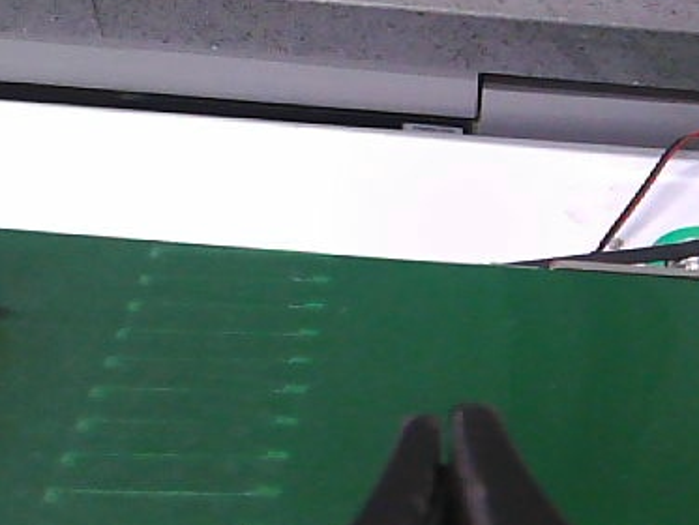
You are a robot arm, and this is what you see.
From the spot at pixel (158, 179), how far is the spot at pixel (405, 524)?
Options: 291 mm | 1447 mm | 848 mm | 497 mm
497 mm

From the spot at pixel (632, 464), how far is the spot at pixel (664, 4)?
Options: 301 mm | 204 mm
301 mm

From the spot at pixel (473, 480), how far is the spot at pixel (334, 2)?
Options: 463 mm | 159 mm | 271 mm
463 mm

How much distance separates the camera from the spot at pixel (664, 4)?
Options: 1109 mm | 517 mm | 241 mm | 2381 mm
517 mm

